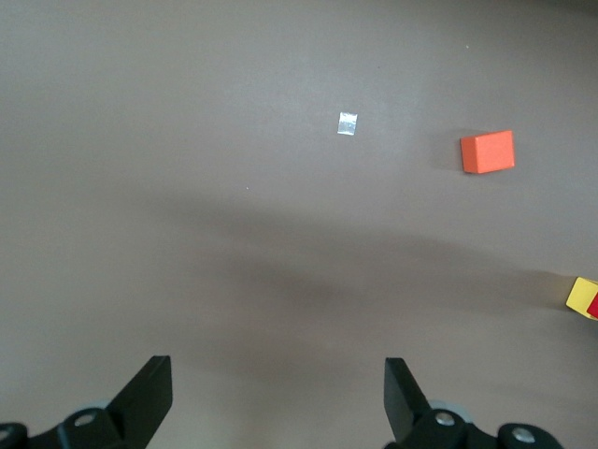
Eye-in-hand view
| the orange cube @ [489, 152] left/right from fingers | Right: 10.2 in. |
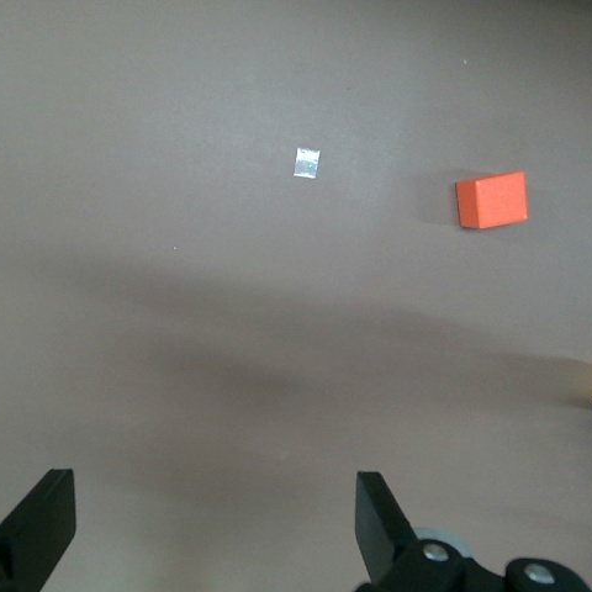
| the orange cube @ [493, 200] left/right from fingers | Right: 10.2 in. |
